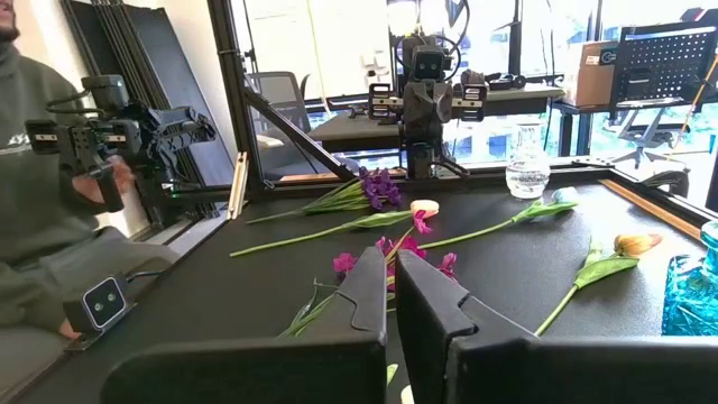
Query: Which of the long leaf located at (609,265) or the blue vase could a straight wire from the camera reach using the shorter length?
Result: the blue vase
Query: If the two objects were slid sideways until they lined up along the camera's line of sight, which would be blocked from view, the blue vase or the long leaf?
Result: the long leaf
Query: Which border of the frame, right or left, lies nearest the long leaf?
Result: right
